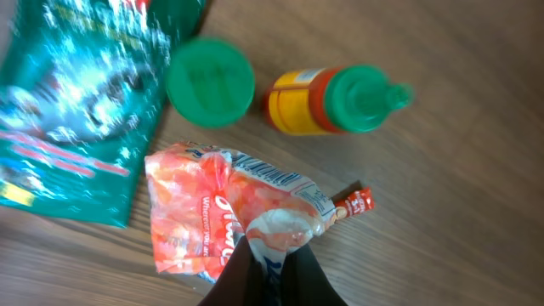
Operator: How wide does the green cap at pixel (210, 79) measure?
Robot: 0.063 m
Operator: Estimate the real-world distance between the green cap at pixel (210, 79) and the green packet at pixel (87, 58).
Robot: 0.124 m
